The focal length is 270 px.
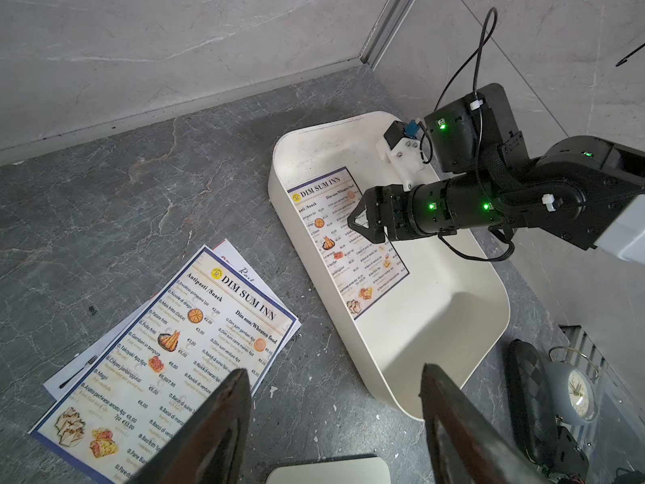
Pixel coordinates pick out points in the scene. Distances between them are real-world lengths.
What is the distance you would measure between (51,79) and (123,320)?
0.240 metres

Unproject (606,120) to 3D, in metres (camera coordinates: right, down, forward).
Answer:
(0.447, -0.178, 0.396)

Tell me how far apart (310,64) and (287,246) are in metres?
0.352

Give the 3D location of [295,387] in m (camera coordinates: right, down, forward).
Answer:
(-0.031, 0.161, 0.330)

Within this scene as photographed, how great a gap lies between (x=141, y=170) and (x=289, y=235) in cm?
19.5

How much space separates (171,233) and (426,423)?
0.329m

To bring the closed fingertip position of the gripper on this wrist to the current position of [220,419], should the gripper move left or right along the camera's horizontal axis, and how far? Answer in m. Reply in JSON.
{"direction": "left", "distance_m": 0.031}

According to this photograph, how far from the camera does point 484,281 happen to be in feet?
1.400

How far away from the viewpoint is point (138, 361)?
285 mm

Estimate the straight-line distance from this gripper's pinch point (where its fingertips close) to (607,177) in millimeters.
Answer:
240

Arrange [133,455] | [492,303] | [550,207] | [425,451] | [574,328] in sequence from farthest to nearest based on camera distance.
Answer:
[574,328], [492,303], [425,451], [133,455], [550,207]

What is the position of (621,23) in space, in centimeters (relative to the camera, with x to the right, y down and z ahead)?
(41.3, -28.1, 34.1)

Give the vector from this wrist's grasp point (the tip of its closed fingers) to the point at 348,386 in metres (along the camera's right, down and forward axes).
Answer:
(0.029, 0.125, 0.255)

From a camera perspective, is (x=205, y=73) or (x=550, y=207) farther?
(x=205, y=73)

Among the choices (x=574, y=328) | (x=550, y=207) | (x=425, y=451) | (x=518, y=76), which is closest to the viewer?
(x=550, y=207)

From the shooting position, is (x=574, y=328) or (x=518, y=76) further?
(x=574, y=328)

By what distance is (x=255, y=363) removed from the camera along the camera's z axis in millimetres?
321

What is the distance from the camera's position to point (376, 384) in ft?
1.030

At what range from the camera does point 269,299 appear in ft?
1.143

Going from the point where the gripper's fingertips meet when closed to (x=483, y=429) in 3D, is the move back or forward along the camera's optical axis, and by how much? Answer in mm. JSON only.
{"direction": "back", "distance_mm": 36}

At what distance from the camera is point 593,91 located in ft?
1.284

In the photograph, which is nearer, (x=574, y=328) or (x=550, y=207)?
(x=550, y=207)

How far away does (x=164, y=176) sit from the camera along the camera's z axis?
34.8 centimetres

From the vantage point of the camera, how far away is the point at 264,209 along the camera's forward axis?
38.4cm

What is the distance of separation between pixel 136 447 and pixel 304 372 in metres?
0.168

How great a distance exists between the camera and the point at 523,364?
435mm

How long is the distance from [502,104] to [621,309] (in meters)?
0.548
